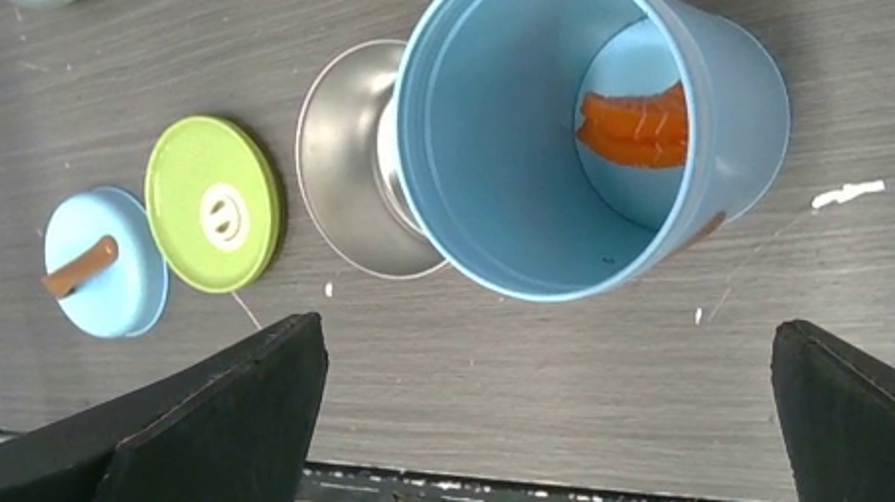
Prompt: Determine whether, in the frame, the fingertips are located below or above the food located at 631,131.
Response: Below.

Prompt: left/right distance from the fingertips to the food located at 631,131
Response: Right 3.6 centimetres.

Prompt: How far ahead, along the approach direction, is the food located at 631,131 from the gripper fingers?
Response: About 18.5 centimetres.

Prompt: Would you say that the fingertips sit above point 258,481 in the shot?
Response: Yes.

